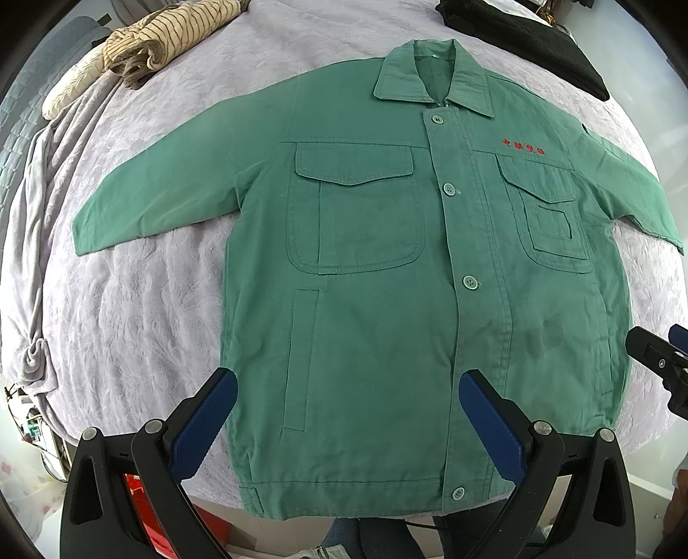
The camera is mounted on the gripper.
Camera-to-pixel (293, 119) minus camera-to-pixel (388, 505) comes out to 87 mm.
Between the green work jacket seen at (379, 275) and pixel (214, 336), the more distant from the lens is pixel (214, 336).
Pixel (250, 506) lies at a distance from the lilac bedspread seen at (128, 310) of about 231 mm.
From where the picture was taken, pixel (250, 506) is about 140 mm away.
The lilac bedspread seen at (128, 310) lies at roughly 221 mm from the camera.
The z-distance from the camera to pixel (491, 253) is 172 mm.
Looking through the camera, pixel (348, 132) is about 214 mm away.
